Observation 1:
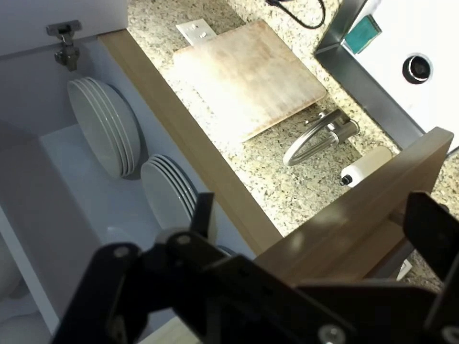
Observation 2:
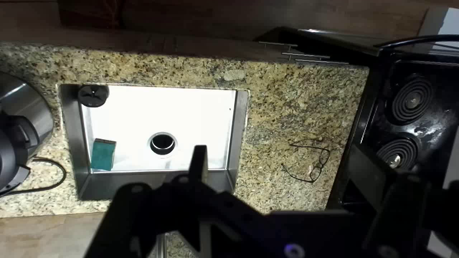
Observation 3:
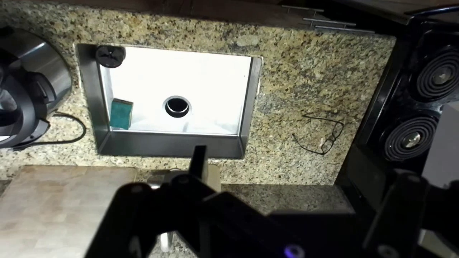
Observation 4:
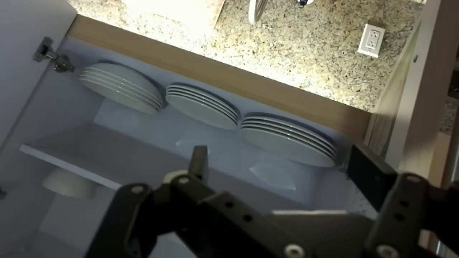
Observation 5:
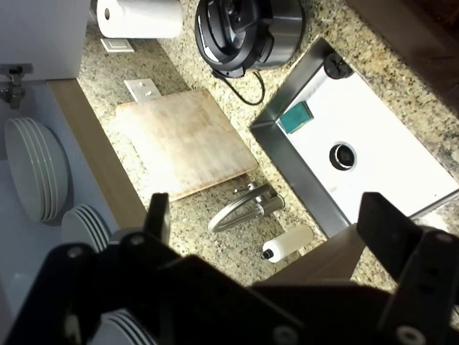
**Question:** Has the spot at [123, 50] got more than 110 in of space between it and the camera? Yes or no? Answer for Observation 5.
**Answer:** no

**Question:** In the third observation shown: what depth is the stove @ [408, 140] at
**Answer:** 36.5 in

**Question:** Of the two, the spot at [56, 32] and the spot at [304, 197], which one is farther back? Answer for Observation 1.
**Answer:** the spot at [304, 197]

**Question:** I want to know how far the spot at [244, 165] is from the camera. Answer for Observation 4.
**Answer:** 33.4 in

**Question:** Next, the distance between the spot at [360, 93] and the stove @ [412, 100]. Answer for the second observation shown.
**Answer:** 6.8 in

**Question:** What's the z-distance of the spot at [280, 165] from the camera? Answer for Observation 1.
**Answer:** 41.2 in

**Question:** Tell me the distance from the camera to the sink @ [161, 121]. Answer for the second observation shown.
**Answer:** 37.3 in

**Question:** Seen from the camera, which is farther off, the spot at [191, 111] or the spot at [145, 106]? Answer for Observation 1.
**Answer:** the spot at [191, 111]

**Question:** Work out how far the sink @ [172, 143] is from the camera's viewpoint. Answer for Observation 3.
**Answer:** 39.9 in

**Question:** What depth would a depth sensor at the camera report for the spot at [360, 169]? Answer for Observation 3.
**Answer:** 5.8 in

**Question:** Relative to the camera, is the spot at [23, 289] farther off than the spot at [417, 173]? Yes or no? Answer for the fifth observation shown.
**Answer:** no

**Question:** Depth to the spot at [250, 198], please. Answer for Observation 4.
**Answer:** 32.6 in

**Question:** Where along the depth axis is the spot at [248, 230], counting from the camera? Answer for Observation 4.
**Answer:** 3.1 in

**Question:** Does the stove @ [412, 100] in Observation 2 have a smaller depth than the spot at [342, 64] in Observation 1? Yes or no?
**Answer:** yes

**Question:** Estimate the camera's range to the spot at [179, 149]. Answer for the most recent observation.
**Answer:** 44.1 in

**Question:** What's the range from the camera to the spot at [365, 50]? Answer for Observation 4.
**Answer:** 36.0 in

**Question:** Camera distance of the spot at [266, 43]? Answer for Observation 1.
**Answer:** 47.0 in

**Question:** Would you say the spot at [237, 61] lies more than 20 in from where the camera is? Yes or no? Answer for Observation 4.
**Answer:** yes

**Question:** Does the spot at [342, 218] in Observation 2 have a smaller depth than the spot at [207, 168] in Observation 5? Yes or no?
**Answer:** yes

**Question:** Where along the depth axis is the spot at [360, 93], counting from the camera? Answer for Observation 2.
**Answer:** 34.7 in

